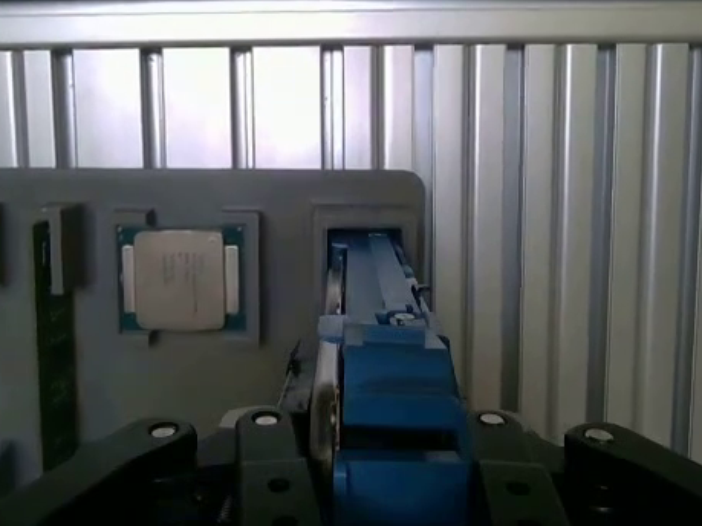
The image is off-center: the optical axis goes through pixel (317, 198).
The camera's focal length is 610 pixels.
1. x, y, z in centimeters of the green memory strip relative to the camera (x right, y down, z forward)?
(-10.9, 4.5, 24.7)
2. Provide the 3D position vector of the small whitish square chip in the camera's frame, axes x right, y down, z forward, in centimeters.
(-5.7, 2.7, 24.8)
